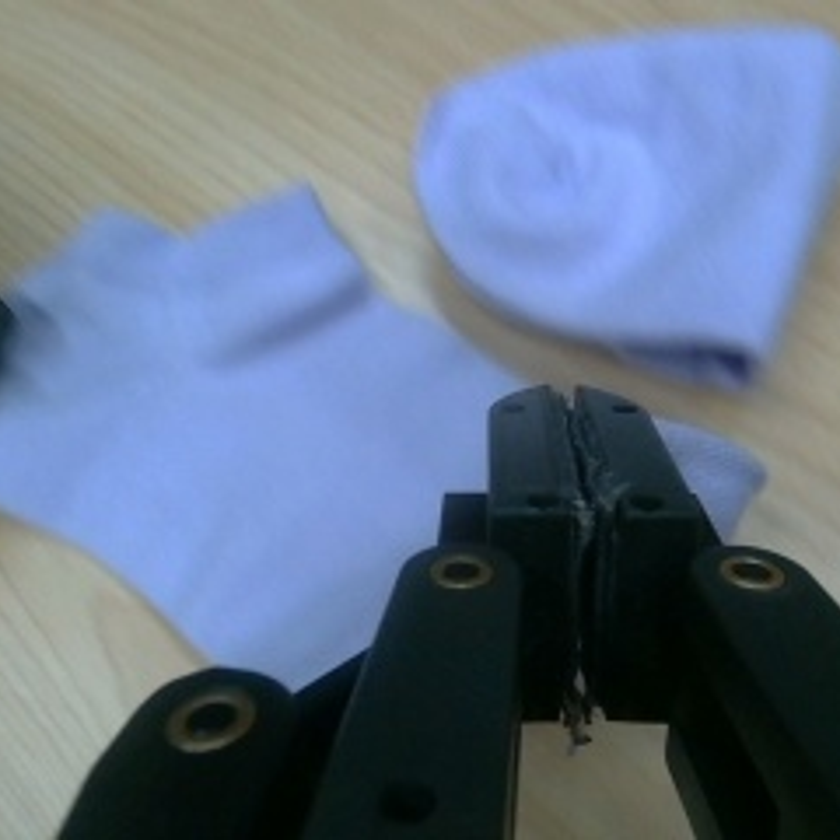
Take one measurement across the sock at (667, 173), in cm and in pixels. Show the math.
Actual span ~ 9.2 cm
Edges: (446, 91), (817, 230)
Span in pixels = sqrt((817 - 446)**2 + (230 - 91)**2) = 396 px
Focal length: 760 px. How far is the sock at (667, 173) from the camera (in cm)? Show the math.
Distance = focal length * actual span / span in pixels = 760 * 9.2 / 396 = 17.7 cm
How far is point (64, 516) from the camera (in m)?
0.155
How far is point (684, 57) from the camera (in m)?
0.174
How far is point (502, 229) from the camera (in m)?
0.169
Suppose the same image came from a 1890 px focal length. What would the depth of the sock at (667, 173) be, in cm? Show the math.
Distance = focal length * actual span / span in pixels = 1890 * 9.2 / 396 = 43.9 cm
